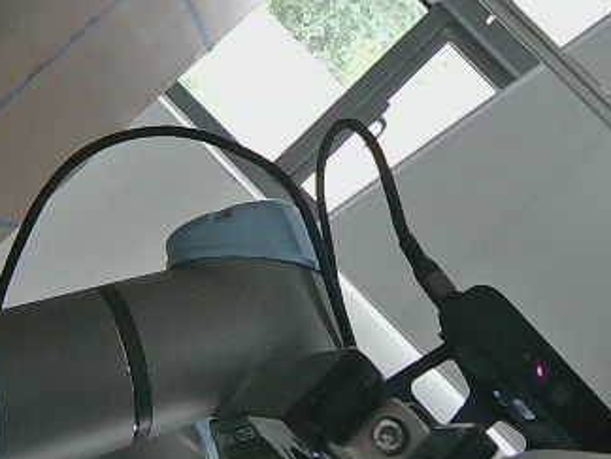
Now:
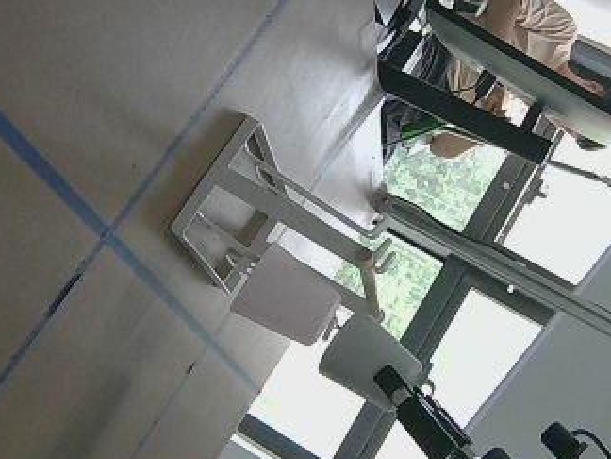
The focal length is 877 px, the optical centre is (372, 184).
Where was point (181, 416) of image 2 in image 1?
[122, 31]
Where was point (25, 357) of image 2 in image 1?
out of view
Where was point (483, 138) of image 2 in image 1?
out of view
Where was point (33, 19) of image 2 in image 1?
out of view
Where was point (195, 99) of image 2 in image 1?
out of view
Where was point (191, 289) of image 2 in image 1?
out of view
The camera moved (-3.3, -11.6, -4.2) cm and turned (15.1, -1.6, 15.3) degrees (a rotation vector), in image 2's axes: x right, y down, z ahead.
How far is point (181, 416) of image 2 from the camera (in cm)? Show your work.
Match in image 1: (122, 31)
Lens distortion: small
Without the rotation = (122, 31) rotated by (-15.1, 1.6, -15.3) degrees = (148, 329)
Disparity in y = 329 - 416 = -87 px
Pixels from centre = 329 - 184 = 145 px
Depth = (focal length · move down - pixels from centre · move ahead) / disparity = (877 · (-11.6) - 145 · (-4.2)) / (-87) = (-10173.2 - (-609)) / (-87) = -9564.2 / (-87) = 109.9 cm
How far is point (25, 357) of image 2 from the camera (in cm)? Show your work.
Match in image 1: out of view, so can't triangulate
Depth ≈ 67.0 cm
